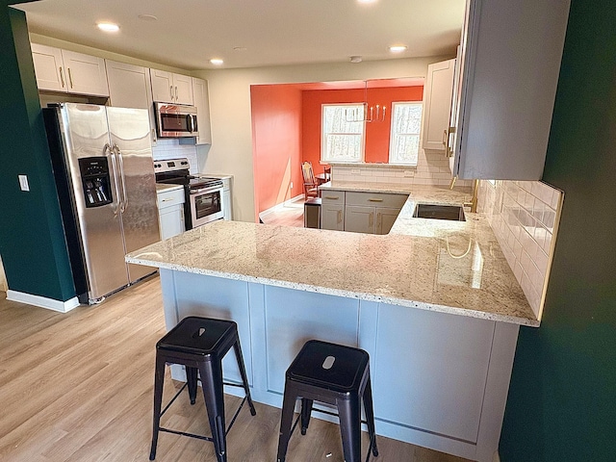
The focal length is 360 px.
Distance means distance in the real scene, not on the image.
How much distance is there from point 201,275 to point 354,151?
6816 millimetres

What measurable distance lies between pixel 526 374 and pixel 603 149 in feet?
2.76

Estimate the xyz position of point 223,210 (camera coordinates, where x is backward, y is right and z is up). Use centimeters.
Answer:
(-507, -117, 29)

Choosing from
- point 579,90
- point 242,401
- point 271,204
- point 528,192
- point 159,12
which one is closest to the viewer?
point 579,90

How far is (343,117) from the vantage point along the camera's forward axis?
8.17 m

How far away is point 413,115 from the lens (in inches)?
298

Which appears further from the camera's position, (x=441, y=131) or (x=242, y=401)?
(x=441, y=131)

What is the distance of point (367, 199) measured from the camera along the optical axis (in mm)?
4152

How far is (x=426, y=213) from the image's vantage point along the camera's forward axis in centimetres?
347

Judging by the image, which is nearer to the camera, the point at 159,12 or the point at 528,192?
the point at 528,192

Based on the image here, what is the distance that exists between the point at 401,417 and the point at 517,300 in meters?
0.82

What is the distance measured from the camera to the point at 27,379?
2256 millimetres

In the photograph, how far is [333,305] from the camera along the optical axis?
1.72 metres

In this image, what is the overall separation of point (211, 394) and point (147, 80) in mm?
3671

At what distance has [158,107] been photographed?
13.6ft

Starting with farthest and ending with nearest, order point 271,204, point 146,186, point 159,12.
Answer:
point 271,204 > point 146,186 > point 159,12

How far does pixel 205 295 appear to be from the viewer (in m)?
1.98

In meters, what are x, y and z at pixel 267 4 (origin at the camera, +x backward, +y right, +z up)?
(-2.34, -0.26, 1.46)

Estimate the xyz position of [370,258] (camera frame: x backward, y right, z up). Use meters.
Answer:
(-1.78, 0.30, -0.13)

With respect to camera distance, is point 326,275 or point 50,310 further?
point 50,310

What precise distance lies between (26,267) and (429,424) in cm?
337

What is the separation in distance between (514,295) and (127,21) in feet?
10.2

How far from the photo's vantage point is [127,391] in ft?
7.04
